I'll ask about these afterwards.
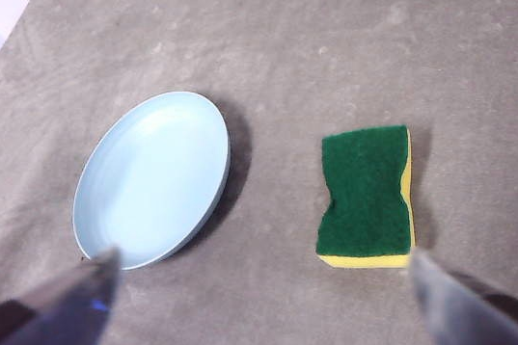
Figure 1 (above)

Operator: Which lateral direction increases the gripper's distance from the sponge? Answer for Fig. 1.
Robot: left
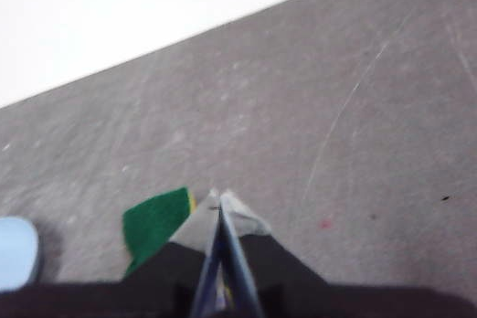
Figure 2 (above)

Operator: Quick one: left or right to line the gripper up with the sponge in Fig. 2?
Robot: left
